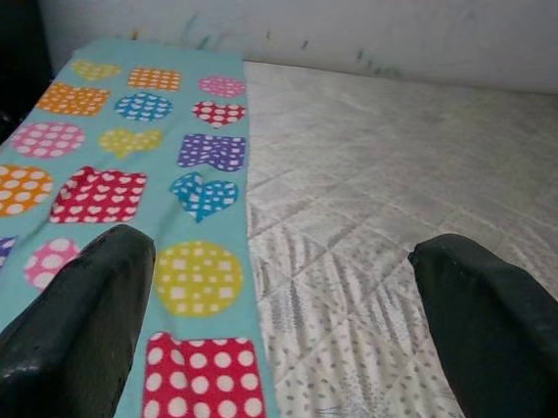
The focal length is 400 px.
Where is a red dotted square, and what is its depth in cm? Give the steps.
Pixel: (204, 408)
Opposite edges: (143, 401), (262, 401)
Size in the image = 262 - 143 = 119 px
Real size ≈ 12.7 cm
Distance = focal length · real size / size in the image = 400 · 12.7 / 119 = 42.7 cm
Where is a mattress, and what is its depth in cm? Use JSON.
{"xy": [368, 166], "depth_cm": 85.9}
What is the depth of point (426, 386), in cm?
47.8
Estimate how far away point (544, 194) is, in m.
0.869
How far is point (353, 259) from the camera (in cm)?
63.1
